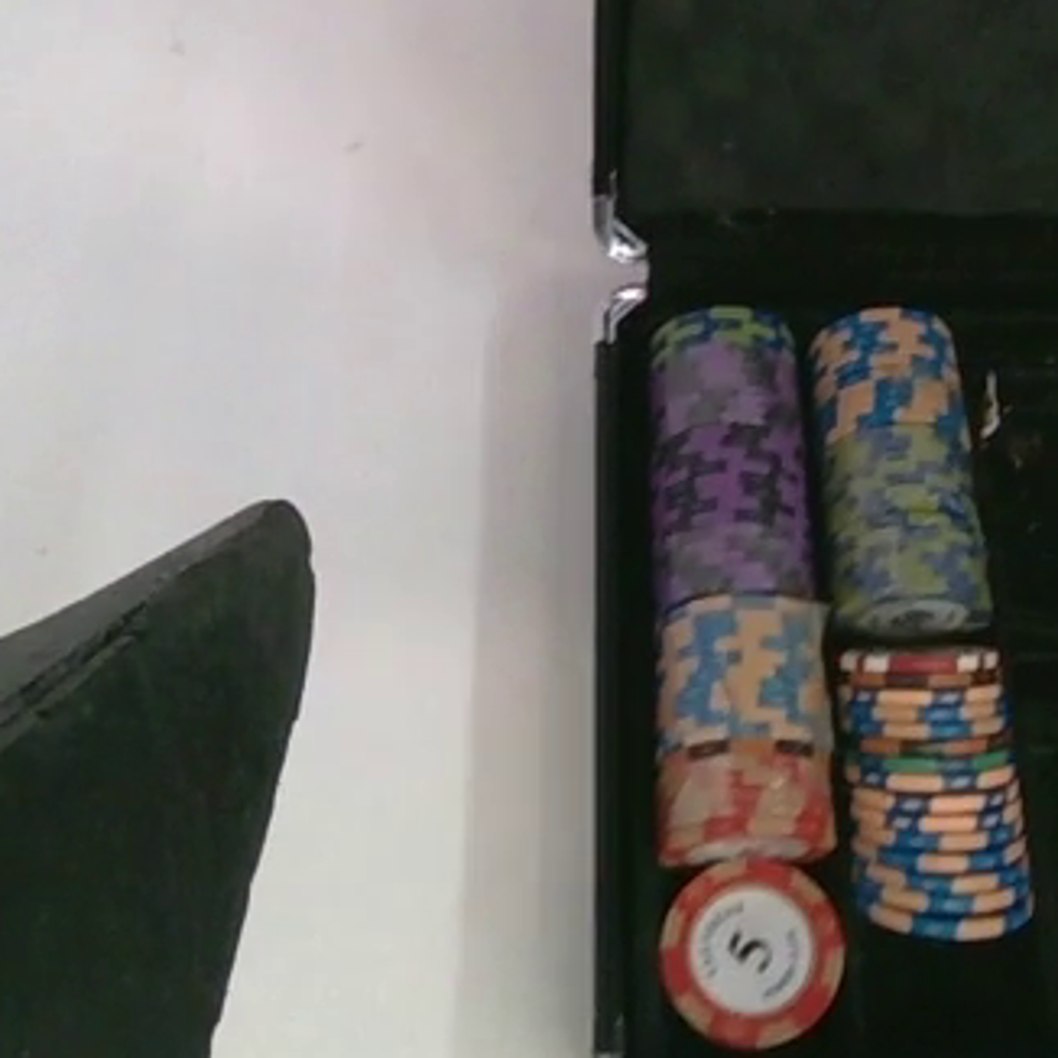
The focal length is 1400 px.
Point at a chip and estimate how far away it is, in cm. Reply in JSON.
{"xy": [754, 933], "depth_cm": 30.7}
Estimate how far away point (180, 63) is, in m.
0.450
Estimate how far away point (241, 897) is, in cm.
12.7
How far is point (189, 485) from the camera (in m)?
0.375
